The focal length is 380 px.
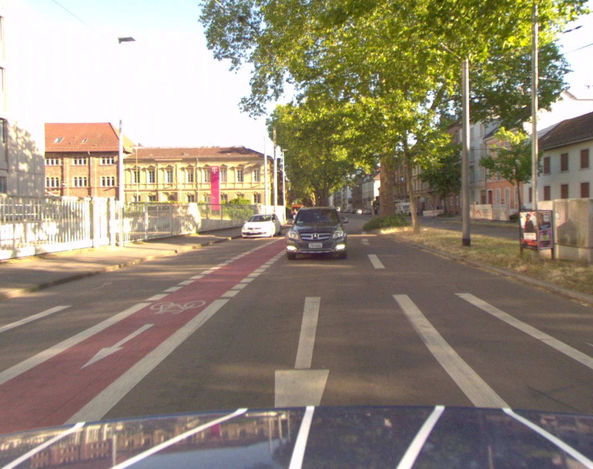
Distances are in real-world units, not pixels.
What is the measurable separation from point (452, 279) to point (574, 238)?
9.82 ft

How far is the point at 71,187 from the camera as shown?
2531 inches

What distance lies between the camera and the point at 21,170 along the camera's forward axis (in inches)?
1483

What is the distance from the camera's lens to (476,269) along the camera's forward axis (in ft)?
30.4

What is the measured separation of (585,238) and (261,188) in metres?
57.5

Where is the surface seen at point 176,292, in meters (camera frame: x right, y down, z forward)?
(-2.52, 1.21, 8.25)

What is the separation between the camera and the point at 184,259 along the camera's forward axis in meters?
13.9

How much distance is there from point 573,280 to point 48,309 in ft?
32.4

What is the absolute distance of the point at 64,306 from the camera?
24.4ft

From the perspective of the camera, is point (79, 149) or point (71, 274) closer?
point (71, 274)

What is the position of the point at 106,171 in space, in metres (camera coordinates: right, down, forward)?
(-31.28, -10.40, 64.21)

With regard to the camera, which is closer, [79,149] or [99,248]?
[99,248]

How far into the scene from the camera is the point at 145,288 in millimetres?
8888

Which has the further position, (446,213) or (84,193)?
(84,193)

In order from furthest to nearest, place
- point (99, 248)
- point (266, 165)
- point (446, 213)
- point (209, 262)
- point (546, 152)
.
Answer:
point (446, 213)
point (266, 165)
point (546, 152)
point (99, 248)
point (209, 262)

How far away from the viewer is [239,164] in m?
63.4

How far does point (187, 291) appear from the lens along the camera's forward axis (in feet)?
27.1

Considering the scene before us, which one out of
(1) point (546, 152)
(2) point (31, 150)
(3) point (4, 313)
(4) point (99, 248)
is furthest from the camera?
(1) point (546, 152)

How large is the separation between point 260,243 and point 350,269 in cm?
993

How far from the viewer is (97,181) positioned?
2532 inches

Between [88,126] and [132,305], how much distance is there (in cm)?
7256

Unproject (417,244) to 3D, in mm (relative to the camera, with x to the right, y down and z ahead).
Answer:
(4882, 397, 15245)

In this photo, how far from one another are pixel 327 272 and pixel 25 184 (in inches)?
1558
